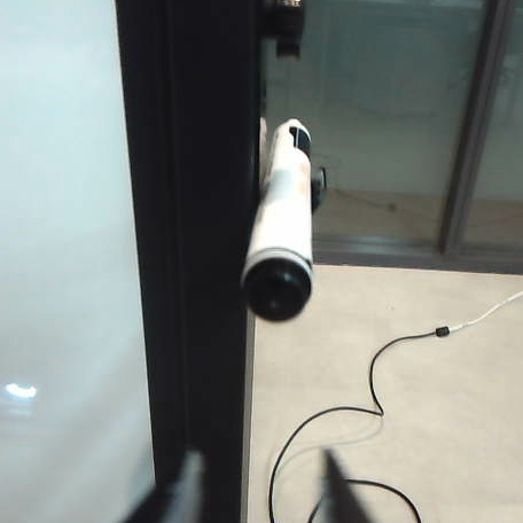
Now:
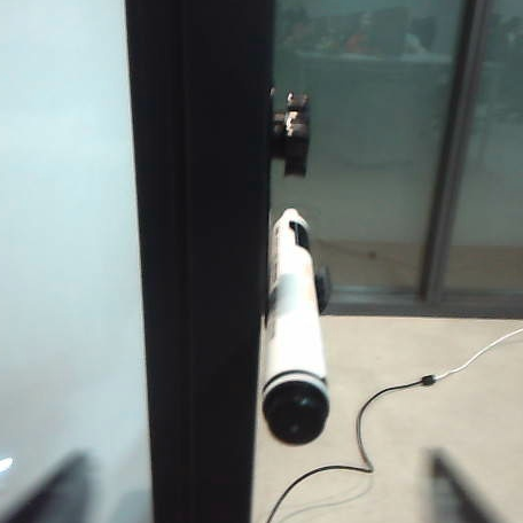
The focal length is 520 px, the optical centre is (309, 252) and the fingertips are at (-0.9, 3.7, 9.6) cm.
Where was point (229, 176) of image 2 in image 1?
[216, 52]
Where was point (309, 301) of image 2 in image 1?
[301, 193]
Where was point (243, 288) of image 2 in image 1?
[233, 178]
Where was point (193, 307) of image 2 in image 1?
[181, 200]
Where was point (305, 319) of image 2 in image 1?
[296, 208]
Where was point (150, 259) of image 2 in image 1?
[140, 159]
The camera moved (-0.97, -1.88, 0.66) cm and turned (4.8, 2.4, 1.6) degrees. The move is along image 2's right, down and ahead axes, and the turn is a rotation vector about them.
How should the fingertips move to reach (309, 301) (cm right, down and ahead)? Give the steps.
Same point in image 1: (301, 193)
Lens distortion: small
With the camera's turn undone = (301, 193) rotated by (-4.8, -2.4, -1.6) degrees = (278, 237)
Parallax in y = 237 - 301 = -64 px
Pixels from centre = 237 - 252 = -15 px
Depth = (focal length * move down - pixels from centre * move ahead) / parallax = (520 * (-1.88) - (-15) * 0.66) / (-64) = (-977.6 - (-9.9)) / (-64) = -967.7 / (-64) = 15.1 cm
Right of the camera = (x - centre x) * depth / focal length = (309 - 309) * 15.1 / 520 = 0.0 cm
Down from the camera = (y - centre y) * depth / focal length = (301 - 252) * 15.1 / 520 = 1.4 cm
From the fingertips = (right, down, depth) - fingertips = (0.0, 1.4, 15.1) - (-0.9, 3.7, 9.6) = (0.9, -2.3, 5.5) cm
Between the fingers? no
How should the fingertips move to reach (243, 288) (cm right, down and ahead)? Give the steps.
Same point in image 1: (233, 178)
Lens distortion: small
With the camera's turn undone = (233, 178) rotated by (-4.8, -2.4, -1.6) degrees = (210, 224)
Parallax in y = 224 - 288 = -64 px
Pixels from centre = 224 - 252 = -28 px
Depth = (focal length * move down - pixels from centre * move ahead) / parallax = (520 * (-1.88) - (-28) * 0.66) / (-64) = (-977.6 - (-18.48)) / (-64) = -959.12 / (-64) = 15.0 cm
Right of the camera = (x - centre x) * depth / focal length = (243 - 309) * 15.0 / 520 = -1.9 cm
Down from the camera = (y - centre y) * depth / focal length = (288 - 252) * 15.0 / 520 = 1.0 cm
From the fingertips = (right, down, depth) - fingertips = (-1.9, 1.0, 15.0) - (-0.9, 3.7, 9.6) = (-1.0, -2.7, 5.4) cm
Between the fingers? no
